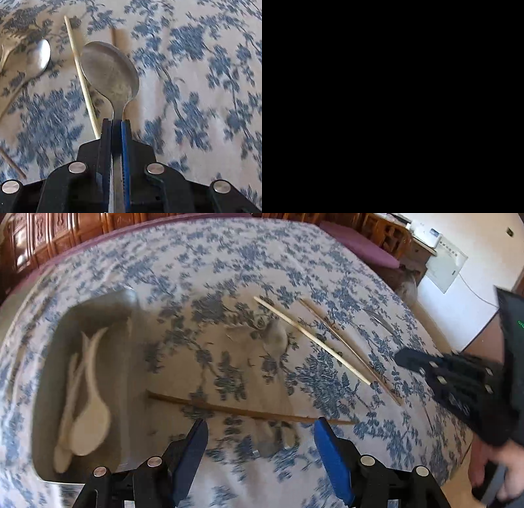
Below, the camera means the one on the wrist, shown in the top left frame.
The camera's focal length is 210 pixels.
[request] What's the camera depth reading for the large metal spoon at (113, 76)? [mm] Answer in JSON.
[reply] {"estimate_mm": 142}
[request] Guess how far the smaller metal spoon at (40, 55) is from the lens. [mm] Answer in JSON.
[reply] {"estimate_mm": 227}
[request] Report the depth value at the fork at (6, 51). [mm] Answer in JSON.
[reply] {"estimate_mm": 227}
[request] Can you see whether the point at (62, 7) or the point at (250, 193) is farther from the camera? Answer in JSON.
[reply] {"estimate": "point at (62, 7)"}
